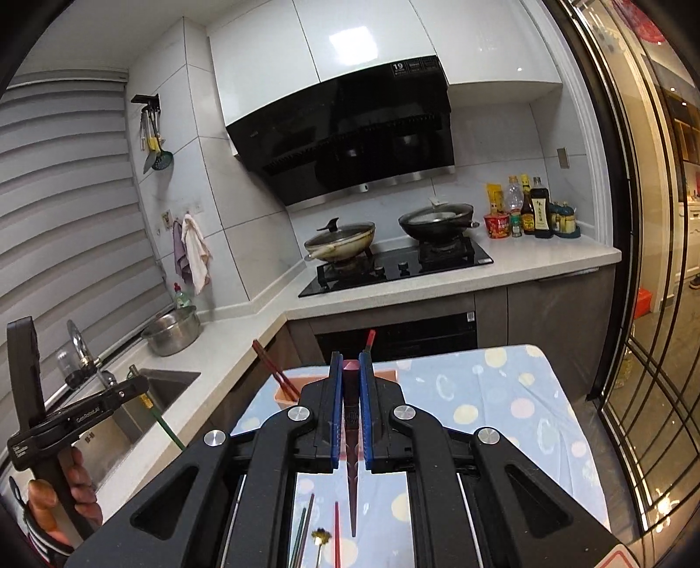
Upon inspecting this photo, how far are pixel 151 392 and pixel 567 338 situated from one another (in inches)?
61.70

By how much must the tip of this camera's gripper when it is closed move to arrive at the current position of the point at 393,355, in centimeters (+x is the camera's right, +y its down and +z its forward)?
(15.3, 19.2, 85.2)

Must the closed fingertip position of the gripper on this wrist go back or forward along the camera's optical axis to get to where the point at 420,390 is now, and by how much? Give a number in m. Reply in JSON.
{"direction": "forward", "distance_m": 0.382}

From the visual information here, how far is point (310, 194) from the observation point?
129.8cm

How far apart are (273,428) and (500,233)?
1.270m

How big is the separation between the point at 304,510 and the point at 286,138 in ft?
3.834

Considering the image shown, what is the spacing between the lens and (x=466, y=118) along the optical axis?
1.050 meters

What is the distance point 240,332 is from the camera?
0.892m

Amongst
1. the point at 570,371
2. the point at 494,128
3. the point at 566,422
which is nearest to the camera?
the point at 566,422

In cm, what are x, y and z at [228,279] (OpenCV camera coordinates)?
(-48.8, -5.5, 99.5)

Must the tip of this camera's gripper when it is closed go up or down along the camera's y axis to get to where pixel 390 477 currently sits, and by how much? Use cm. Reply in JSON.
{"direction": "down", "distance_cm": 24.6}

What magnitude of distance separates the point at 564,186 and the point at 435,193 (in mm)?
675

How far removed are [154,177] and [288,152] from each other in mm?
628

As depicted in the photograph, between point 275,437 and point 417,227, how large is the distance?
1014 mm

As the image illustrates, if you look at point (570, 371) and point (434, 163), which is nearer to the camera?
point (570, 371)

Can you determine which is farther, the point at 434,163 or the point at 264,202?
the point at 264,202

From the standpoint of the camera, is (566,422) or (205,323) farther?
(205,323)

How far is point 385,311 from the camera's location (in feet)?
2.983

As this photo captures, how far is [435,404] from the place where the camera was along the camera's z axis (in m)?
0.464

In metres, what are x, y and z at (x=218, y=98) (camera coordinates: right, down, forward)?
(-0.603, -0.883, 0.876)

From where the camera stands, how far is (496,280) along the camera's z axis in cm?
77.4

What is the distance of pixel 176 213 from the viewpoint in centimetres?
92.9

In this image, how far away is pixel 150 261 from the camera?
1.005 meters

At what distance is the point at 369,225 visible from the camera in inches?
44.72

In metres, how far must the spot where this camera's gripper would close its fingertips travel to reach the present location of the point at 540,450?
0.387

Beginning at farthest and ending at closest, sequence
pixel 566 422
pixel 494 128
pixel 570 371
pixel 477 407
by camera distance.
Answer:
1. pixel 494 128
2. pixel 570 371
3. pixel 477 407
4. pixel 566 422

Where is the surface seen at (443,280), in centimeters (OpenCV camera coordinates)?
(29.7, -4.4, 84.8)
